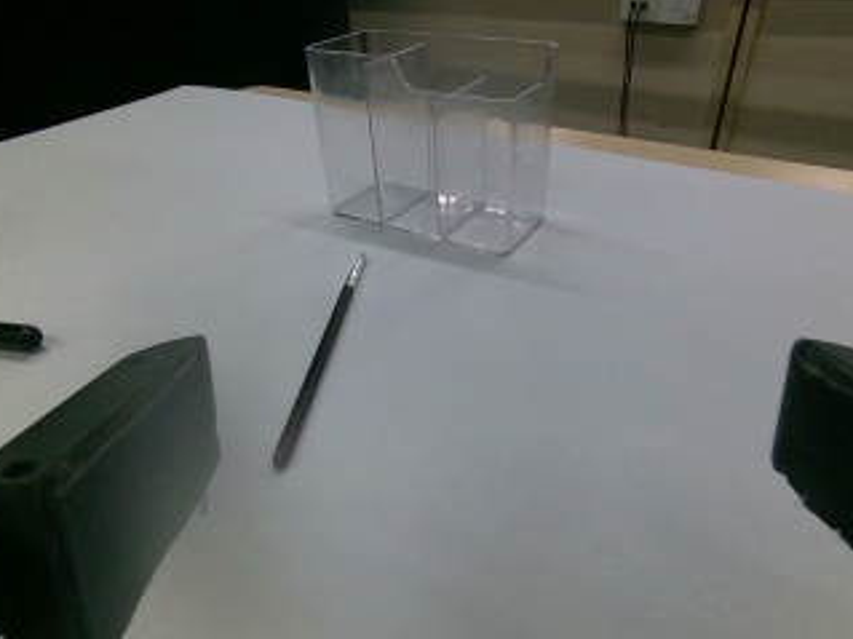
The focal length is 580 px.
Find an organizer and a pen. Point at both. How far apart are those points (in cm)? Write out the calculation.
Organizer: at (431, 100), depth ≈ 28.9 cm
Pen: at (284, 445), depth ≈ 21.3 cm
Gap in the image plane ≈ 16.4 cm
Depth gap = 28.9 - 21.3 = 7.6 cm
Total distance = √(gap in the image plane² + depth gap²) = √(16.4² + 7.6²) = 18.1 cm
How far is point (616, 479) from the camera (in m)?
0.197
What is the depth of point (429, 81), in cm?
34.8
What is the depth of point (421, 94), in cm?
29.0
